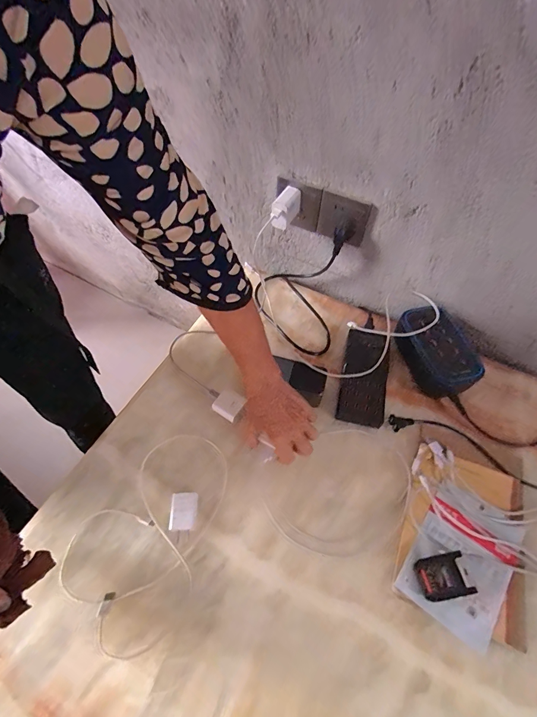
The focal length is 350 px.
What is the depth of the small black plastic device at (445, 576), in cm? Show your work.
Opposite edges: (425, 598), (475, 586)
Actual span ≈ 6.4 cm
Apparent span = √((475 - 425)² + (598 - 586)²) = 51 px
Distance = focal length × actual span / apparent span = 350 × 6.4 / 51 = 43.9 cm
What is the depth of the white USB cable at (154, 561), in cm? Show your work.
Opposite edges: (210, 440), (100, 652)
Actual span ≈ 32.4 cm
Apparent span = √((210 - 100)² + (652 - 440)²) = 239 px
Distance = focal length × actual span / apparent span = 350 × 32.4 / 239 = 47.4 cm
